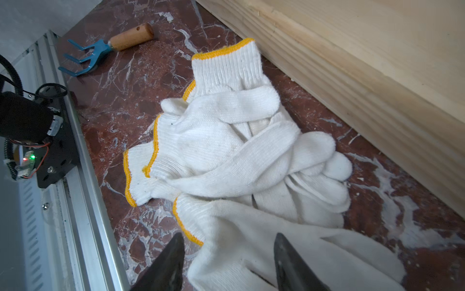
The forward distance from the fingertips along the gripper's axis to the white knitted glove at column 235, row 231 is 26 millimeters.
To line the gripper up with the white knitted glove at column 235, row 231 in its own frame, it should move 5 millimeters right and 28 millimeters down.
